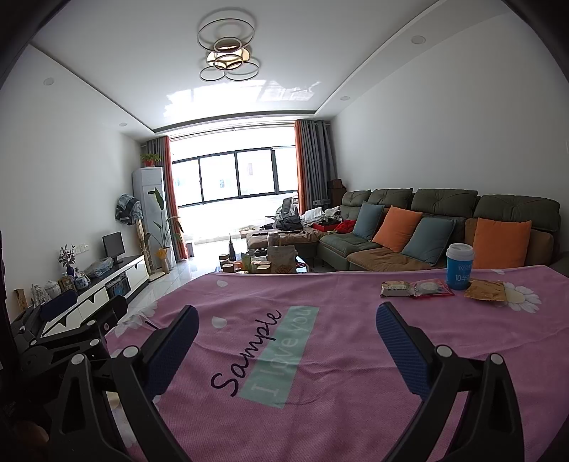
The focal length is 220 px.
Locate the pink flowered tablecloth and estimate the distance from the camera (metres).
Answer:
(320, 408), 0.146 metres

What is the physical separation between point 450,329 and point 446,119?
1.874 metres

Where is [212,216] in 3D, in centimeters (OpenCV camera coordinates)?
(-167.4, -66.7, 469.9)

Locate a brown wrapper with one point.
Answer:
(485,295)

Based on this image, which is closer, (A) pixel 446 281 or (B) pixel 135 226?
(A) pixel 446 281

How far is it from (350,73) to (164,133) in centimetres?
297.3

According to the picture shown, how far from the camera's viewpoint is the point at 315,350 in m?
0.225

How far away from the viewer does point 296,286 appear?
394mm

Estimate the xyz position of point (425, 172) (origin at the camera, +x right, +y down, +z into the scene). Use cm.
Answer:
(127.3, -67.3, 163.9)

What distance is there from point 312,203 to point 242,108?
1941 millimetres

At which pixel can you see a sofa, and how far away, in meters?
[446,202], 1.278 meters

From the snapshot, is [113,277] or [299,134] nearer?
[113,277]

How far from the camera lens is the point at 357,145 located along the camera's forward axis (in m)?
2.757

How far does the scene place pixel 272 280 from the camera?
436 millimetres

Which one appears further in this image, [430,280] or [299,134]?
[299,134]

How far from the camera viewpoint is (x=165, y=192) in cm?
310.9

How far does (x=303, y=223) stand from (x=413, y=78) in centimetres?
233.2

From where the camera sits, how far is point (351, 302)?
32.0 cm

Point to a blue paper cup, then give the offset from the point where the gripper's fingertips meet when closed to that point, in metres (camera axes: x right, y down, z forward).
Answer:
(459, 267), offset (0.286, -0.001, 0.149)

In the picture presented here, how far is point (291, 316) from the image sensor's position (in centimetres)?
30.1

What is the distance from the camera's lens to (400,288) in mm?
313
